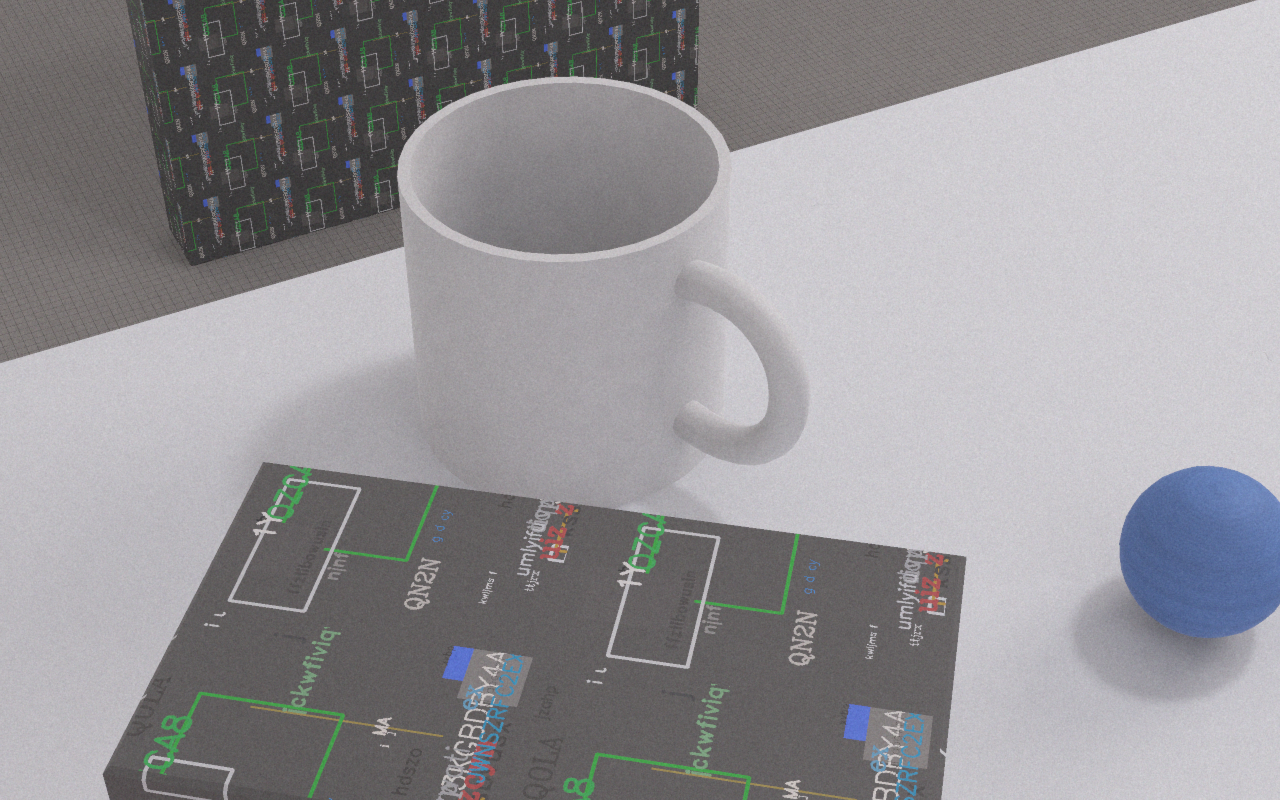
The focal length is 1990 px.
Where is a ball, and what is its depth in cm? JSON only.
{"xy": [1204, 551], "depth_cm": 44.2}
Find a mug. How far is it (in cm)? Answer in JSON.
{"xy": [583, 330], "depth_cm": 46.5}
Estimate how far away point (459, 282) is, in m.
0.47
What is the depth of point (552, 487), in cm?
49.7
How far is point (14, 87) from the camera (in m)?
2.38
